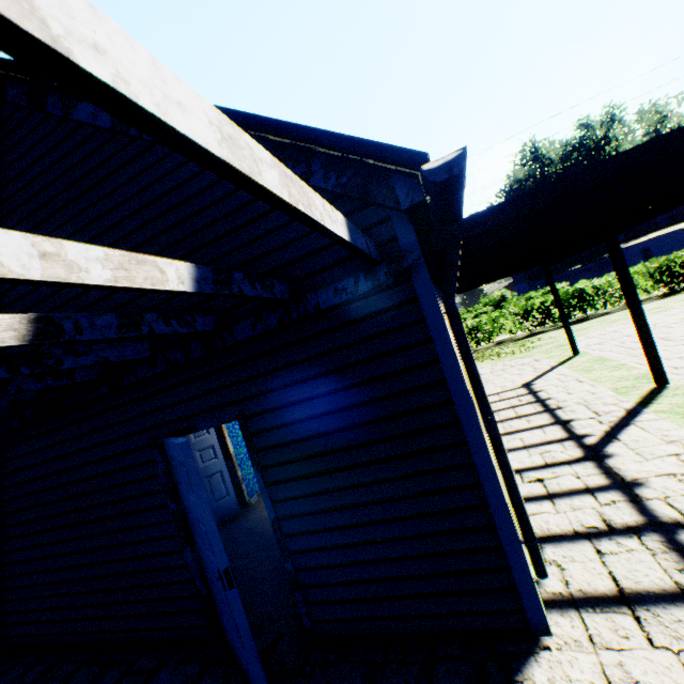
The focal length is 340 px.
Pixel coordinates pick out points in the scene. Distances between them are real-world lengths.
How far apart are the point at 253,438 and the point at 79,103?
133 inches

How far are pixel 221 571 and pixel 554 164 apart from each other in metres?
80.1

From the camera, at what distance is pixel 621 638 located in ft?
7.74

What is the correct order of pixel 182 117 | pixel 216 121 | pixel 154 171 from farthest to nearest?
pixel 154 171 > pixel 216 121 > pixel 182 117

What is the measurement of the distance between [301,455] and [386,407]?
0.92 m

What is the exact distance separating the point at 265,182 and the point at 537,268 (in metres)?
58.3

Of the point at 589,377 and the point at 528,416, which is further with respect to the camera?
the point at 589,377

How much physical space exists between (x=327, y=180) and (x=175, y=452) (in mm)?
2603

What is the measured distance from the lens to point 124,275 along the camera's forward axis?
143cm

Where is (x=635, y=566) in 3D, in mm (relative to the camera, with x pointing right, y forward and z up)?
(2453, 2859, -1881)

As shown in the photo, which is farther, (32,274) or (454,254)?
(454,254)

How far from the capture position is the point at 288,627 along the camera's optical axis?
11.4 ft

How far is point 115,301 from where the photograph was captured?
3629mm

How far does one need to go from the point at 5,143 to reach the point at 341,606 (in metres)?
6.14

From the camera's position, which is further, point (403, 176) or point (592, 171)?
point (592, 171)

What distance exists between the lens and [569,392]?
758 centimetres

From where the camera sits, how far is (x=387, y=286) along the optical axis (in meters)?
2.71

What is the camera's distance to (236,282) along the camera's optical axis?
2184 millimetres

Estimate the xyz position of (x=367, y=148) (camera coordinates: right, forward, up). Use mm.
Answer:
(160, 2184, 1239)

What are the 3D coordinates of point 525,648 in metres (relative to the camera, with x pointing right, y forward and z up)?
(1.35, 2.51, -2.25)

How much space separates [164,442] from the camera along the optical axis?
3551mm

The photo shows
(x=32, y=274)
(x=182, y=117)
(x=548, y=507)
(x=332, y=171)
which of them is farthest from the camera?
(x=548, y=507)

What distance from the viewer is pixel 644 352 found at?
639 cm
